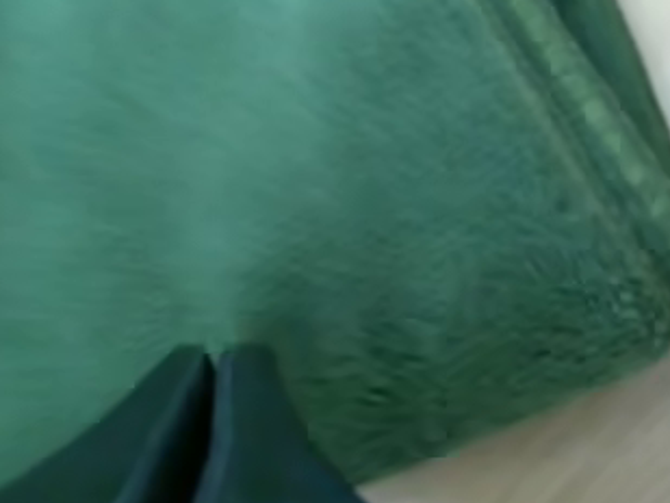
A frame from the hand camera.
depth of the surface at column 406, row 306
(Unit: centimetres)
13.8
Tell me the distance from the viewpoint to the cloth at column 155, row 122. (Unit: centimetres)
16.0
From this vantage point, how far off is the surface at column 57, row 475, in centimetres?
7.8
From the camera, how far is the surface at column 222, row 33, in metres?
0.156
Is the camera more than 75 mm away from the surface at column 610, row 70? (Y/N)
Y.
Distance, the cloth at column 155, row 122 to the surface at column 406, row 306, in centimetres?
6.2
